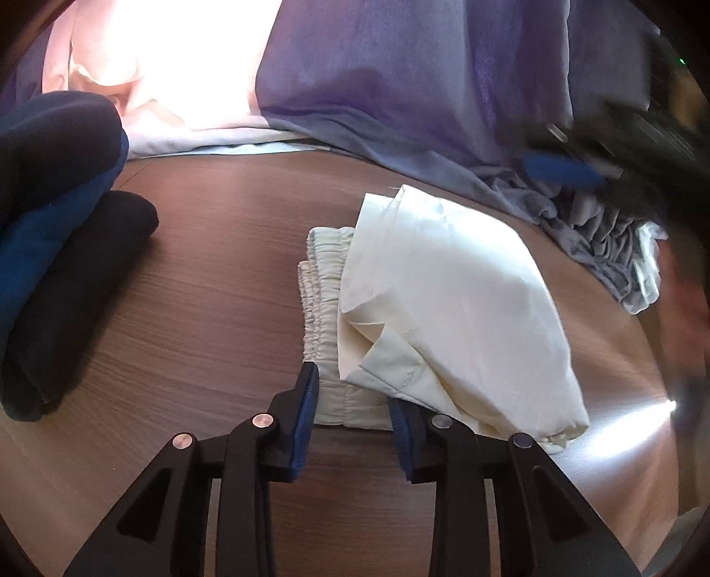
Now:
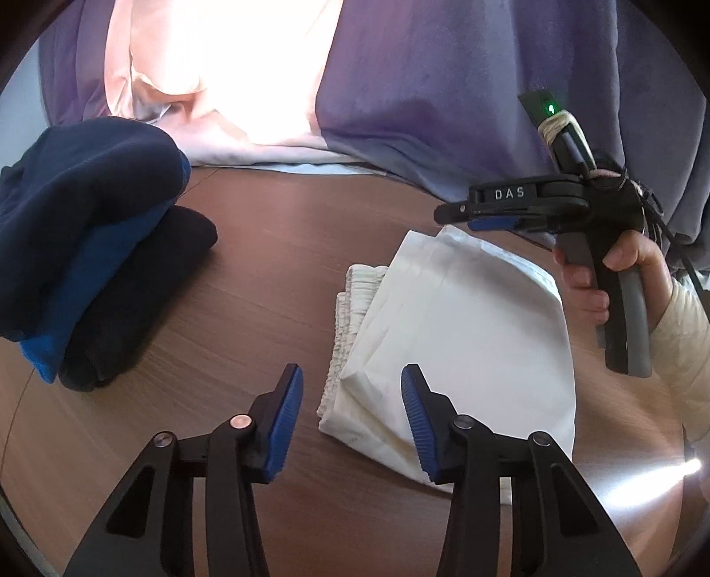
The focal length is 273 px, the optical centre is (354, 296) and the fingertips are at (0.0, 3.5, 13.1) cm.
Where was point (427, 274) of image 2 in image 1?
[397, 231]
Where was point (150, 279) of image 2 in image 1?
[88, 274]
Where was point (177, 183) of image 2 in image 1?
[114, 151]
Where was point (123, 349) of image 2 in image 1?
[66, 363]
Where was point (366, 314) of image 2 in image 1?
[342, 275]
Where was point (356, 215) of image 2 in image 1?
[303, 189]
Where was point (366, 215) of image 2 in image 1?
[314, 187]
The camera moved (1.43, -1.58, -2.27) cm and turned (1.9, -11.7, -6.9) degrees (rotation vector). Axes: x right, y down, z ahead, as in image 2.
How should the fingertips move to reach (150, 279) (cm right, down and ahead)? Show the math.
Same point in image 1: (88, 274)
Lens distortion: too large to triangulate
Estimated depth ≈ 16.1 cm
Right of the camera ≈ -15.2 cm
Down from the camera ≈ -1.2 cm
From the fingertips = (right, down, depth) - fingertips = (-15.2, -1.2, 16.1) - (0.0, 3.5, 13.1) = (-15.2, -4.7, 3.0) cm
Between the fingers? no
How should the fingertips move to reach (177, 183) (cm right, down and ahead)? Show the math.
Same point in image 1: (114, 151)
Lens distortion: too large to triangulate
Estimated depth ≈ 14.1 cm
Right of the camera ≈ -11.8 cm
Down from the camera ≈ -7.5 cm
From the fingertips = (right, down, depth) - fingertips = (-11.8, -7.5, 14.1) - (0.0, 3.5, 13.1) = (-11.8, -11.0, 1.0) cm
Between the fingers? no
